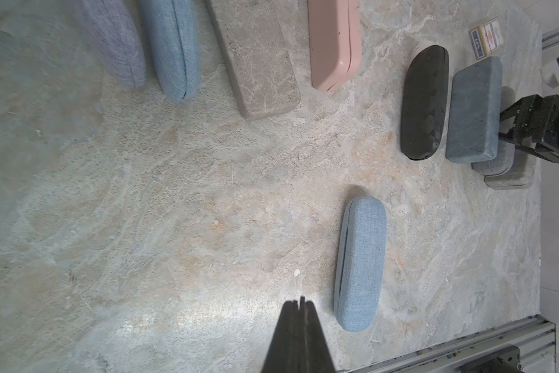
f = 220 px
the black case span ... 16.0 centimeters
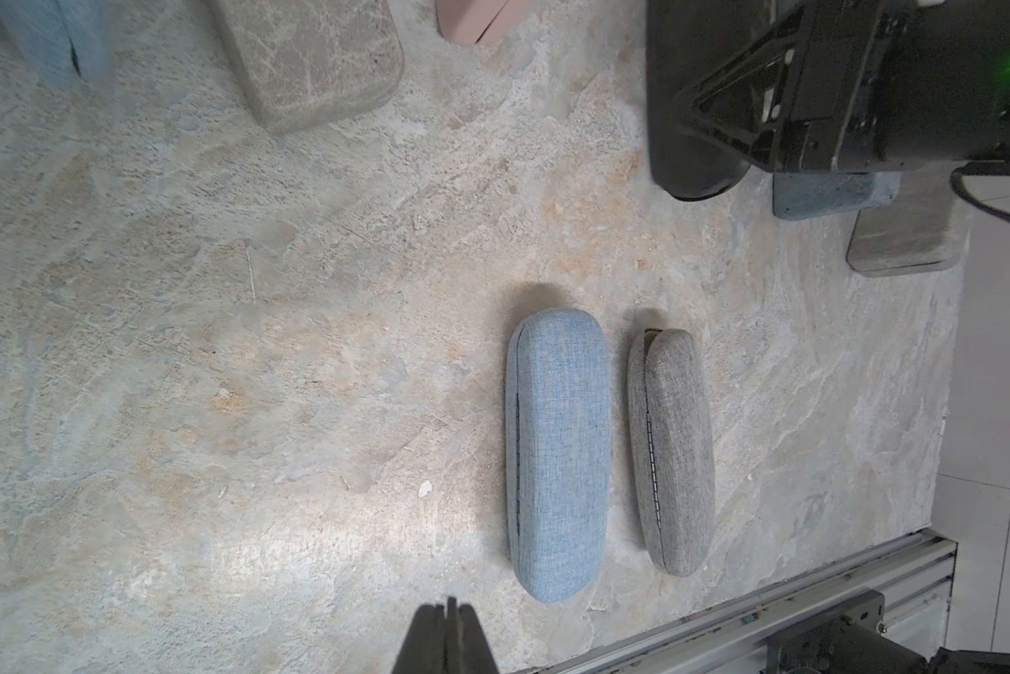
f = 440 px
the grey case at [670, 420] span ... 15.5 centimeters
